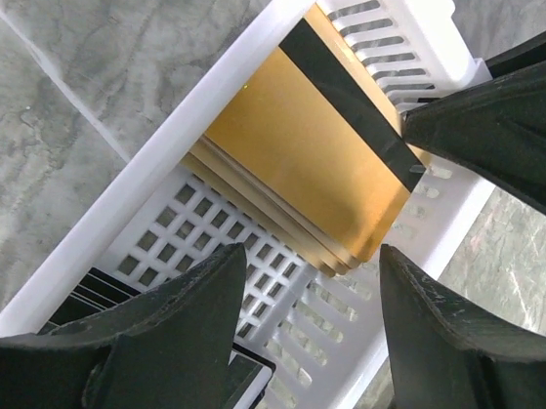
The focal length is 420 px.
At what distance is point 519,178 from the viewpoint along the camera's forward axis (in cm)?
13.9

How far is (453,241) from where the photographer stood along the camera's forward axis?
15.2 cm

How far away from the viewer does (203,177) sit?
0.444 feet

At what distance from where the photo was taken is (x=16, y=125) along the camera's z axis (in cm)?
12.4

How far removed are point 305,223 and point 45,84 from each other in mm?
87

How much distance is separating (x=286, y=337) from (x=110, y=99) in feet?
0.35

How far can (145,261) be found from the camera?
147 millimetres

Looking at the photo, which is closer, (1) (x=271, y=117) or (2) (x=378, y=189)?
(1) (x=271, y=117)

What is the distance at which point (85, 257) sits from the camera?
0.314 ft

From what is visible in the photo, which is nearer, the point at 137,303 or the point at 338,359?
the point at 137,303

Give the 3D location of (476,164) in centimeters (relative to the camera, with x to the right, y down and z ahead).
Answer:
(7.4, -1.5, 14.6)

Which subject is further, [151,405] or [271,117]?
[271,117]

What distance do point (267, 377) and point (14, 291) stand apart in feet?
0.28

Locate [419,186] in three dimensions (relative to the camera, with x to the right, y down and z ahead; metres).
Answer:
(0.060, -0.007, 0.166)

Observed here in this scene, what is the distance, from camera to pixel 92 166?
134 millimetres

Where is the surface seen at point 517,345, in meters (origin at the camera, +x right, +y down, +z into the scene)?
(0.037, 0.021, 0.059)

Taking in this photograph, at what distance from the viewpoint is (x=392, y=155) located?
15.8 centimetres

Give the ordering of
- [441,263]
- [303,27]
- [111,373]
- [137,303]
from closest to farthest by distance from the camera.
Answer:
[111,373] → [137,303] → [303,27] → [441,263]

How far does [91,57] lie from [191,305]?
79 mm

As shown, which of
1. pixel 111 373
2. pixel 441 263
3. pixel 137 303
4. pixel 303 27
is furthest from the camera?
pixel 441 263

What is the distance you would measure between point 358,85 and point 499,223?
136 mm

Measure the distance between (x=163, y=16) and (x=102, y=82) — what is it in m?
0.03

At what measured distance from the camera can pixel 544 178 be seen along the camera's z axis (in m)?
0.14
